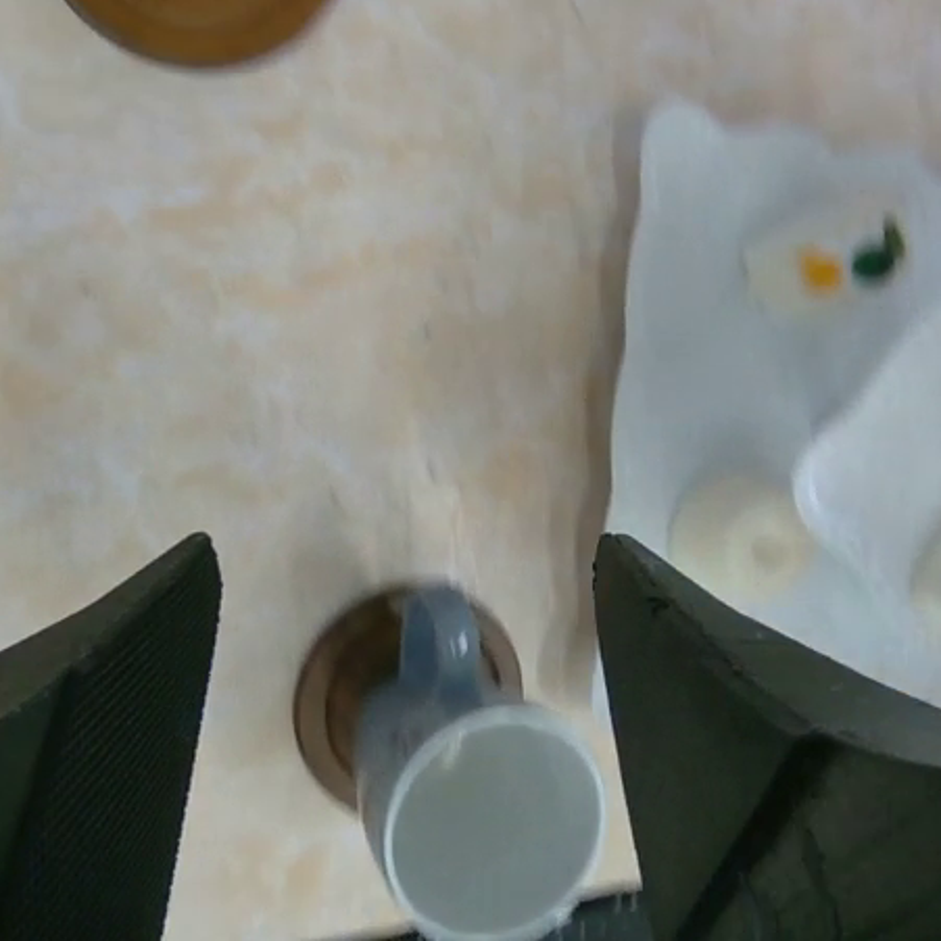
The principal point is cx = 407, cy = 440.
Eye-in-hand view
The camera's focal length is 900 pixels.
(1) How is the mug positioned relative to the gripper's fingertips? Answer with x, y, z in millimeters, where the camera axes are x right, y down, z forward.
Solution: (22, 83, 115)
